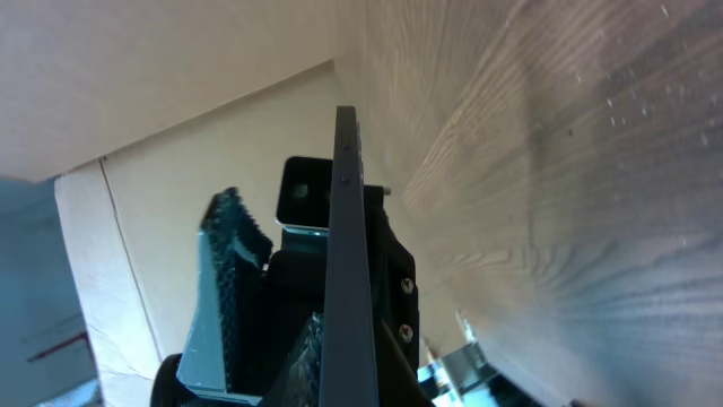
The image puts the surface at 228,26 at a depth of 65.9 centimetres.
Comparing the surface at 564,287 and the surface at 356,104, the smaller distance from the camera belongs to the surface at 564,287.
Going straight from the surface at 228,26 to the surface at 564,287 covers 66.4 centimetres.
